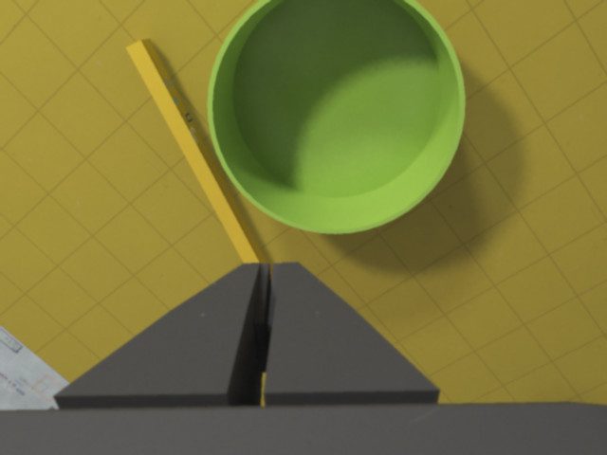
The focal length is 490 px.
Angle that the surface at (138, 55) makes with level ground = 0 degrees
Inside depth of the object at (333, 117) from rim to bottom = 4.0cm
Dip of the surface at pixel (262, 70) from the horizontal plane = 0 degrees
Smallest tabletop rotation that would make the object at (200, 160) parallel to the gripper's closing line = 68 degrees
